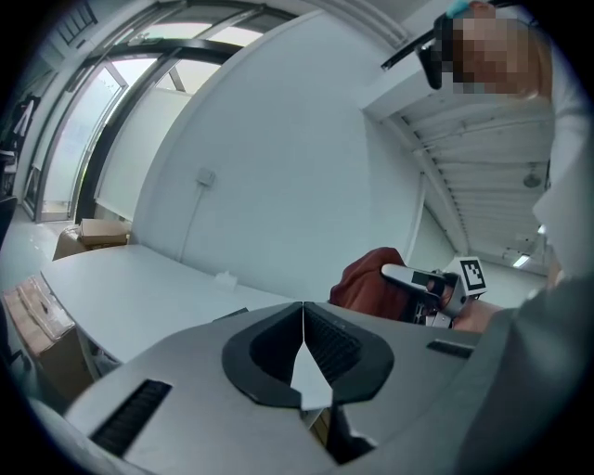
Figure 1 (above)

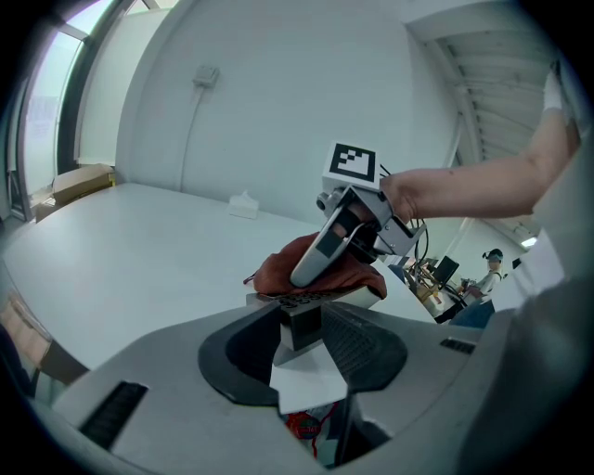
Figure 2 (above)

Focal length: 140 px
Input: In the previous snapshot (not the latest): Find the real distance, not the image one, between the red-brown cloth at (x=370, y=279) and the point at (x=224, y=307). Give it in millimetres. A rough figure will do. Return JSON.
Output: {"answer_mm": 534}
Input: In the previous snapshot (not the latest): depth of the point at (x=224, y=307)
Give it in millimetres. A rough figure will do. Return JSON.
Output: {"answer_mm": 475}
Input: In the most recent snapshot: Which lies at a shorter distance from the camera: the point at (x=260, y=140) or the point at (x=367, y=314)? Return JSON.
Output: {"answer": "point at (x=367, y=314)"}
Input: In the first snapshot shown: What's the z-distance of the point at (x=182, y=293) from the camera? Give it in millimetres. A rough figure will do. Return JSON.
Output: {"answer_mm": 427}
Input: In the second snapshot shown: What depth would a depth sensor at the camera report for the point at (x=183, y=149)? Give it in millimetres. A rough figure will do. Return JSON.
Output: {"answer_mm": 432}
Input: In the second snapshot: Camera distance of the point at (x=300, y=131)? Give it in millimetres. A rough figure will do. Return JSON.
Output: {"answer_mm": 534}
